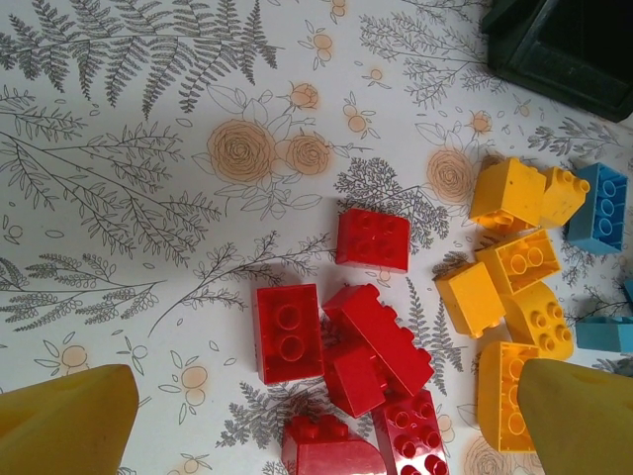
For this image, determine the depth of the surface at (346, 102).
0.258 meters

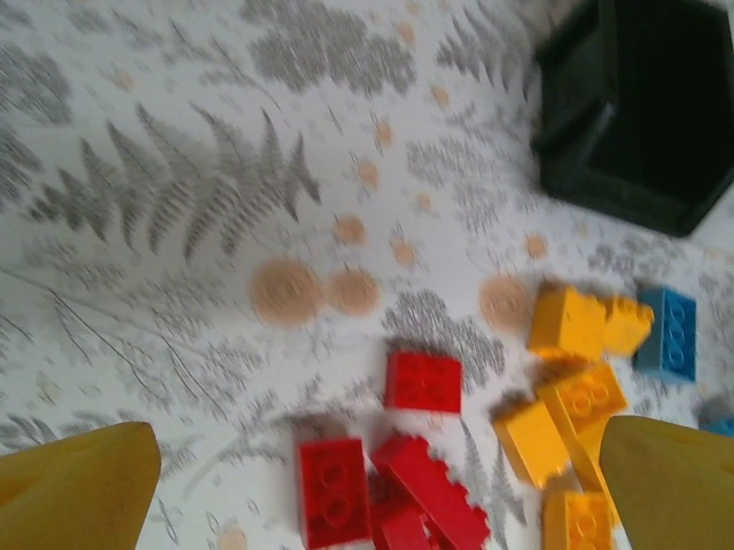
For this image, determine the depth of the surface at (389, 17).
0.341 meters

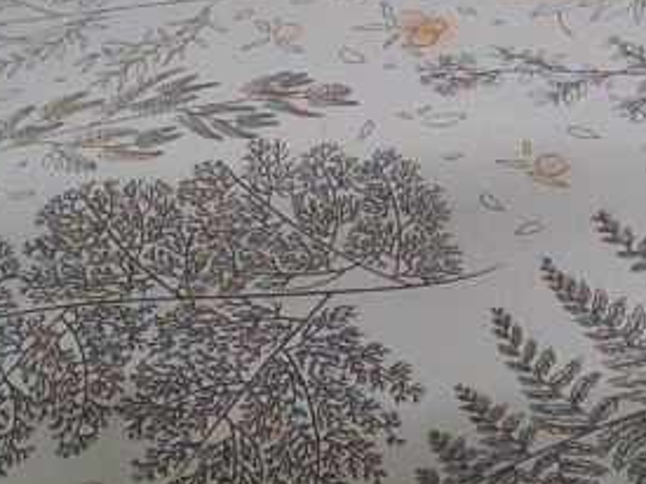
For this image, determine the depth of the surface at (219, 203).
0.234 meters

